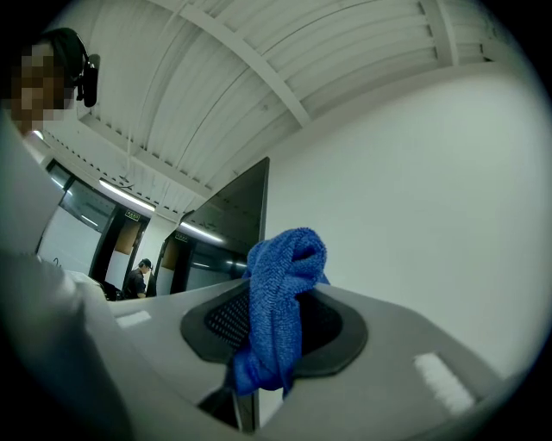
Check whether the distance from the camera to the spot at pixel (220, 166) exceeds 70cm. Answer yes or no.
Yes.

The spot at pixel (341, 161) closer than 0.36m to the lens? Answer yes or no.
No.

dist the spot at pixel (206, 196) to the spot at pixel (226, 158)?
77.1cm.

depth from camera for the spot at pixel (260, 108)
103.1cm.

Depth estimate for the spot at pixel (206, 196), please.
193.1cm.

